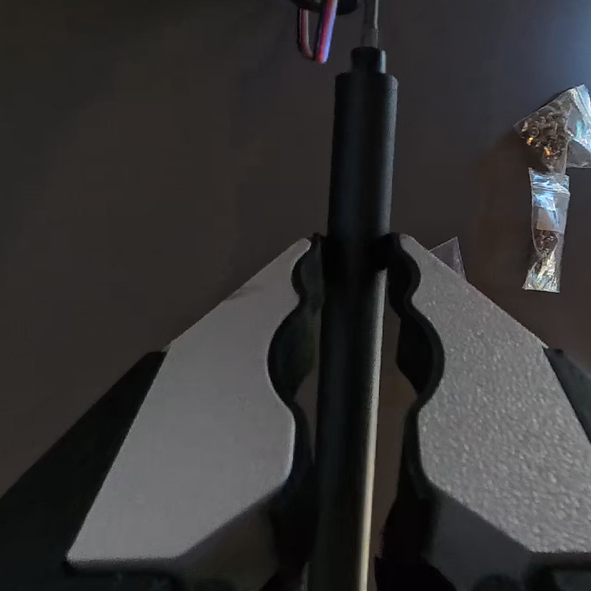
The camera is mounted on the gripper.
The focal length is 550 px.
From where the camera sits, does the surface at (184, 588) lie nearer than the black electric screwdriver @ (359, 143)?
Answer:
yes
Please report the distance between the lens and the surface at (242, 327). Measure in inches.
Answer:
Around 4.0 in.
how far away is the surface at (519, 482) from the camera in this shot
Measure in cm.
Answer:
Approximately 6.9 cm.
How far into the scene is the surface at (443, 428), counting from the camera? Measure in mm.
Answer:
It's 78 mm away.
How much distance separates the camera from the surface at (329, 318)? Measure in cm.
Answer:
Around 14.1 cm.
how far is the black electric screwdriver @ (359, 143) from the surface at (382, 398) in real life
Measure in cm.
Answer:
Roughly 12.4 cm.
